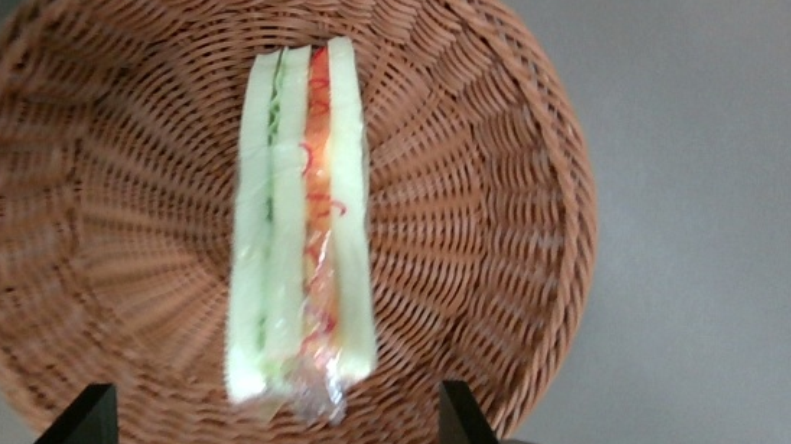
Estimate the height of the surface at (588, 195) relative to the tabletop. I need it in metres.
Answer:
0.058 m
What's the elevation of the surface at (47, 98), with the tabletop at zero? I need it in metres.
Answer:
0.034 m
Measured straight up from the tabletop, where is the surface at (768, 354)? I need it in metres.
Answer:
0.000 m
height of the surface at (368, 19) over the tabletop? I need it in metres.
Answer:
0.017 m
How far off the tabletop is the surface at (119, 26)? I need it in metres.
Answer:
0.032 m
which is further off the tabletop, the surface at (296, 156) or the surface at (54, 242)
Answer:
The surface at (296, 156)
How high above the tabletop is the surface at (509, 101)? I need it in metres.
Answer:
0.043 m
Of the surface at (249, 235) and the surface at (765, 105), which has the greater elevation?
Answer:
The surface at (249, 235)
